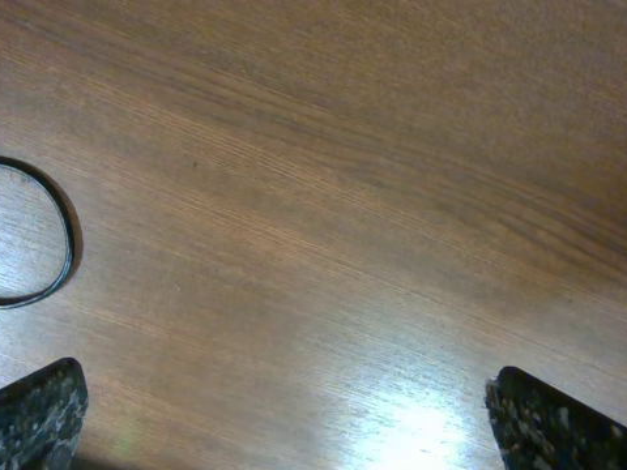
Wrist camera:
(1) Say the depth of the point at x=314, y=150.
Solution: 29.7 cm
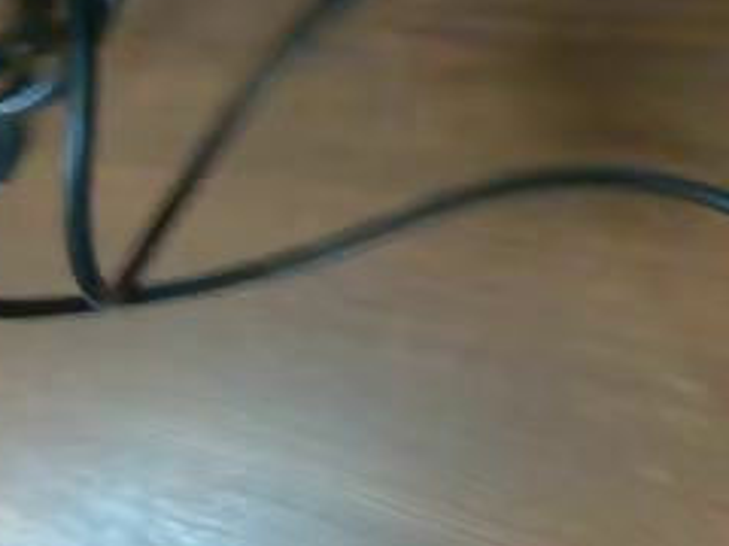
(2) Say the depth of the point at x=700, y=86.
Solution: 30.8 cm
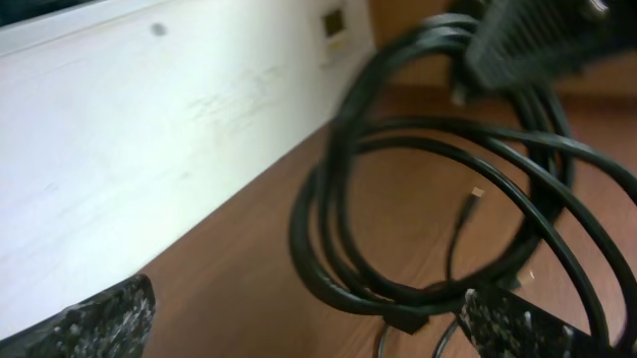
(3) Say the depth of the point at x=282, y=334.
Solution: 41.7 cm
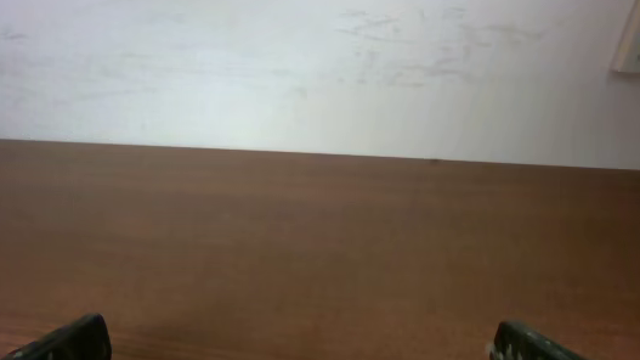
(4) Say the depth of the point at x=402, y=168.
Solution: 59.5 cm
